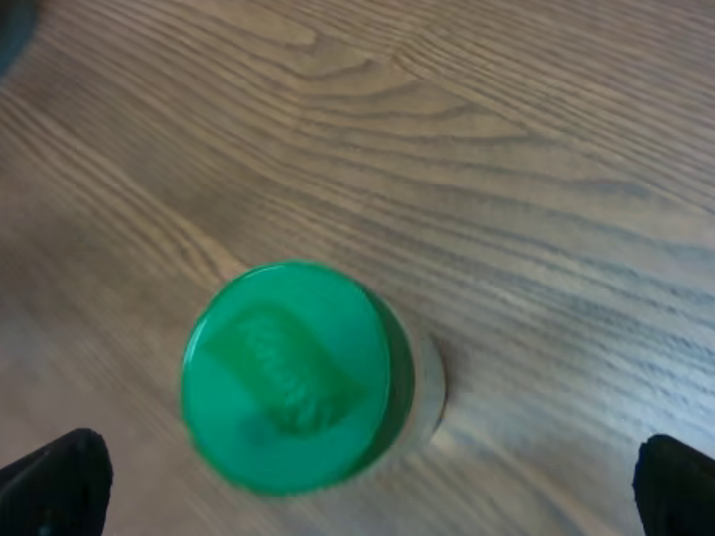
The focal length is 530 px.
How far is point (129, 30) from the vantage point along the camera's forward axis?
336 millimetres

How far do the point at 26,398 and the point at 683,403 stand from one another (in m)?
0.31

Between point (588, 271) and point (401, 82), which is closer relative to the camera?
point (588, 271)

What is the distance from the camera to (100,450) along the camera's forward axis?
0.10 m

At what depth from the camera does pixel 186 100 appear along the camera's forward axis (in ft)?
1.00

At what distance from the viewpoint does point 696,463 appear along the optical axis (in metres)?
0.08

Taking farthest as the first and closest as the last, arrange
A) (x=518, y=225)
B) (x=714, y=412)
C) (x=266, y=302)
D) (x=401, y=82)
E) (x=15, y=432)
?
(x=15, y=432) > (x=401, y=82) > (x=518, y=225) > (x=714, y=412) > (x=266, y=302)

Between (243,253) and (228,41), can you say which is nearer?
(243,253)

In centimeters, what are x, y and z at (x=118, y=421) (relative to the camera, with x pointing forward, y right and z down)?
(26.3, -11.6, 7.5)

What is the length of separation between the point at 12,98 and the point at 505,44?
1.033 feet

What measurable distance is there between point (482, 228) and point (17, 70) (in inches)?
13.04

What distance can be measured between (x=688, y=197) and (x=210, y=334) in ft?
0.61

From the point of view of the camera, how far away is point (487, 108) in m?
0.24

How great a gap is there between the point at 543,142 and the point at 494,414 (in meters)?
0.12

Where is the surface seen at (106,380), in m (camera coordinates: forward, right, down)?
(0.271, -0.126, 0.056)

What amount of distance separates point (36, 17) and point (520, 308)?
0.37 meters

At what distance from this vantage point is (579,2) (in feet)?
0.79

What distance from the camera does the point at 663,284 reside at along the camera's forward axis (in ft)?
0.65

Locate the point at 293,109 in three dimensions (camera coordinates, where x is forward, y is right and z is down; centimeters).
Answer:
(27.8, -3.3, -8.3)

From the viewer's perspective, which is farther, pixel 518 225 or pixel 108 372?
pixel 108 372

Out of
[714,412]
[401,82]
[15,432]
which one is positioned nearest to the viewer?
[714,412]

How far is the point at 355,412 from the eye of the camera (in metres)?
0.14

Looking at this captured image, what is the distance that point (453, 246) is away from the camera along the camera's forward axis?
0.756ft
